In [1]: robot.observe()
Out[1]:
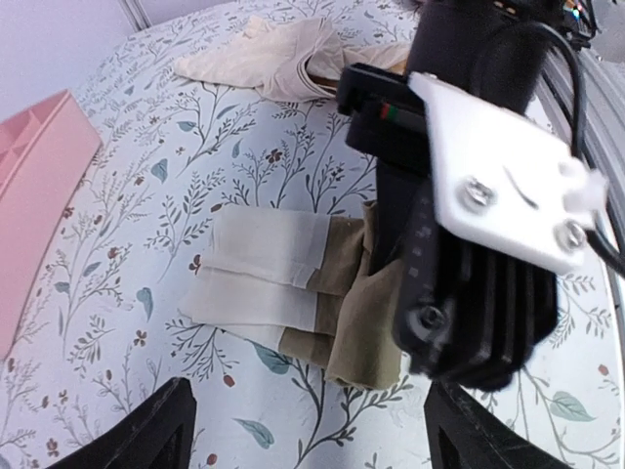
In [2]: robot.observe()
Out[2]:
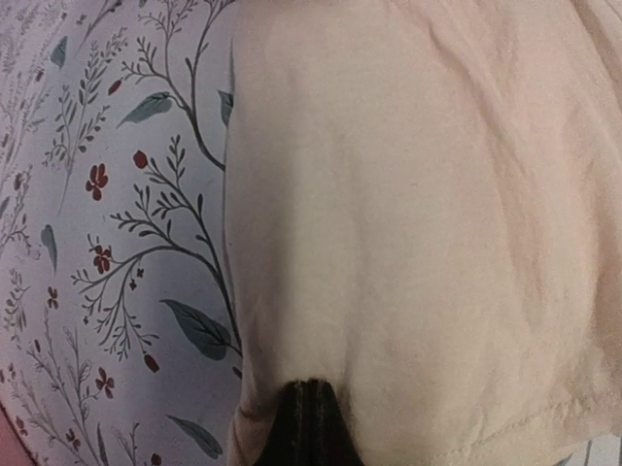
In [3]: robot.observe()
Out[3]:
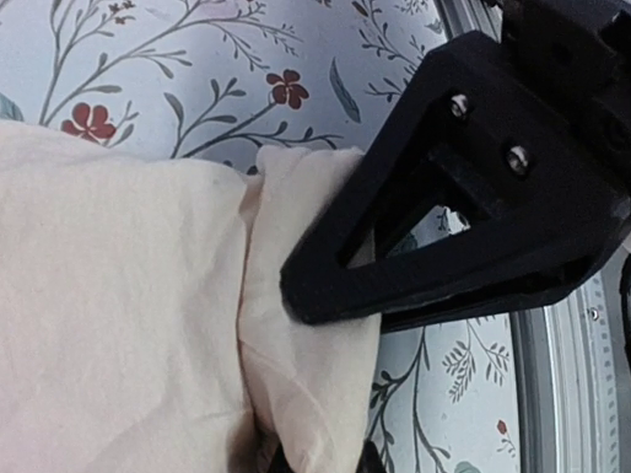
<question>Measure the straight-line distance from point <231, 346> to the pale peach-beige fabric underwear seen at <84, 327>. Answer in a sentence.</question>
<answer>The distance from point <231, 346> to the pale peach-beige fabric underwear seen at <84, 327> is 3.3 cm.</answer>
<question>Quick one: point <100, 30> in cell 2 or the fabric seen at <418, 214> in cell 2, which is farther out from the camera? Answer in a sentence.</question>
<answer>Of the fabric seen at <418, 214> in cell 2 and point <100, 30> in cell 2, the one with the larger depth is point <100, 30> in cell 2.</answer>
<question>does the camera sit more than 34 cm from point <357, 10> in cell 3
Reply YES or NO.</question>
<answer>NO</answer>
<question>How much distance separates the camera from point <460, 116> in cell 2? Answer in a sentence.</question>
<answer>The range from the camera to point <460, 116> in cell 2 is 8.4 cm.</answer>
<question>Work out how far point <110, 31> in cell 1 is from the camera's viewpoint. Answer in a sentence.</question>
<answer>Measured from the camera, point <110, 31> in cell 1 is 54.8 cm away.</answer>
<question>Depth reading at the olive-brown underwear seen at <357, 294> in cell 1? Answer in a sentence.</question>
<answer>The olive-brown underwear seen at <357, 294> in cell 1 is at a depth of 15.7 cm.</answer>
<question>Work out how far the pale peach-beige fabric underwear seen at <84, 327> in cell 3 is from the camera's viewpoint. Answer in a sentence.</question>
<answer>Along the camera's viewing axis, the pale peach-beige fabric underwear seen at <84, 327> in cell 3 is 7.3 cm out.</answer>
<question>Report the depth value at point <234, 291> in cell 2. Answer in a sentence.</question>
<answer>Point <234, 291> in cell 2 has a depth from the camera of 10.7 cm.</answer>
